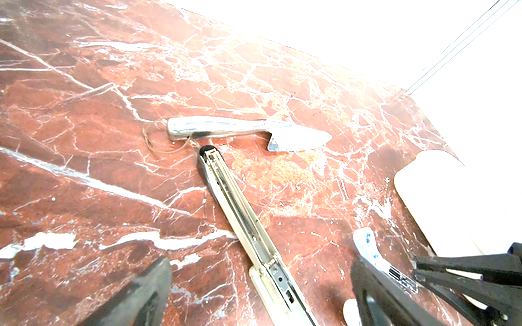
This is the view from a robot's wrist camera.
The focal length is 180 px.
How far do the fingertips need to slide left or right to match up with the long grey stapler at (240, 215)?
19 millimeters left
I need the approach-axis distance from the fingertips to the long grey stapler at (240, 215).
91 millimeters
